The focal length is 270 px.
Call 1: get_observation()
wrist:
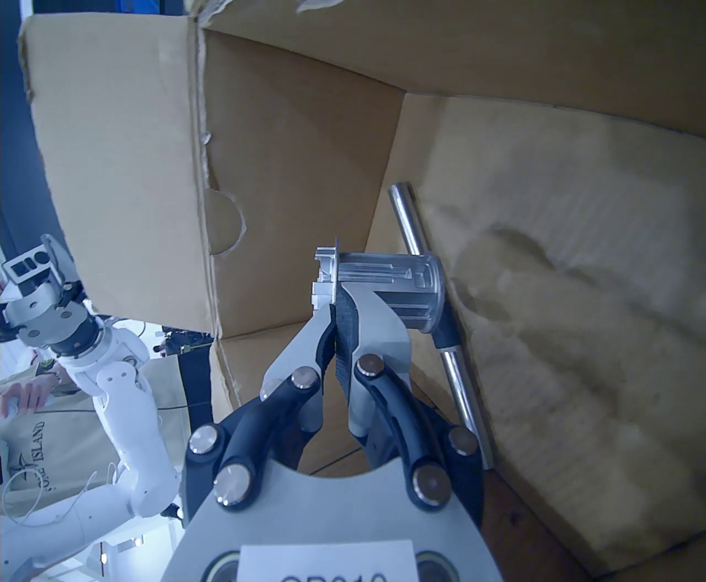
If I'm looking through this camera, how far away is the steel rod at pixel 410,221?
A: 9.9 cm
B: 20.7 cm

B

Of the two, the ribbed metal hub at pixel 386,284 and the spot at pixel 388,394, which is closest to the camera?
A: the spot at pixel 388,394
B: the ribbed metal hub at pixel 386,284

A

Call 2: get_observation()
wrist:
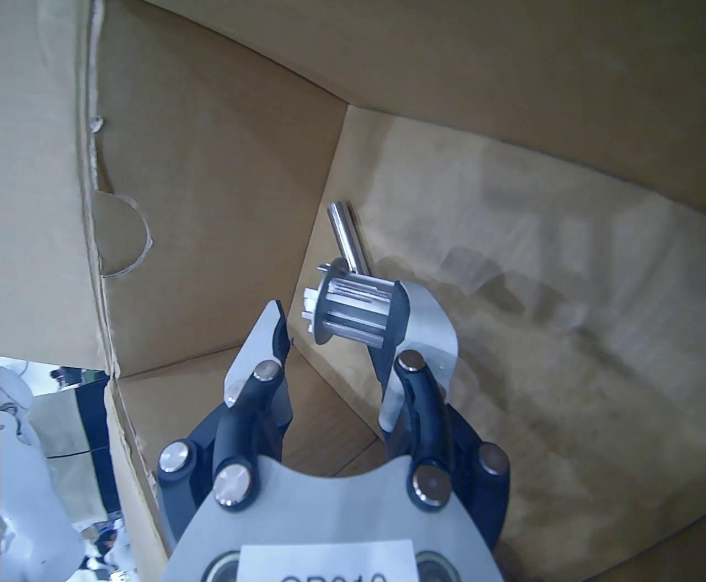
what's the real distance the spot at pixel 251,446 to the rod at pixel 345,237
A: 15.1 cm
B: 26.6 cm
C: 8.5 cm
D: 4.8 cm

A

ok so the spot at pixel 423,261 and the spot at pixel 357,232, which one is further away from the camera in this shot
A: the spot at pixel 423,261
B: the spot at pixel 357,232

B

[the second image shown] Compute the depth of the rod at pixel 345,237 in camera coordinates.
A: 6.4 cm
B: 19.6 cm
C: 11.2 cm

B

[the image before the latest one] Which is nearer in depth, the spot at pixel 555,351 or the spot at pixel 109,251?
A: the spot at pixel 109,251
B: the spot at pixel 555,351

B

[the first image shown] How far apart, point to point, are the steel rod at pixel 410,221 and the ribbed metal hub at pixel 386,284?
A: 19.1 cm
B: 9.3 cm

B

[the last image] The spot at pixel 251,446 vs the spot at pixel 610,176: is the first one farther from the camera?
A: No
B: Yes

A

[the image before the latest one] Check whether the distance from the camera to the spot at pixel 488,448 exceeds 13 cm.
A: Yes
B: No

A

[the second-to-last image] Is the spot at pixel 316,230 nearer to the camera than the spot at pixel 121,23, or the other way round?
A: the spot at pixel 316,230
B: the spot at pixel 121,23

B

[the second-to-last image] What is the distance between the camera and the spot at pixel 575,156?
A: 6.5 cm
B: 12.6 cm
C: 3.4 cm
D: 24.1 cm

B

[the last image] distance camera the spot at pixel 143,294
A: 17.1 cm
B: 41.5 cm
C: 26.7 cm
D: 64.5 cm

A

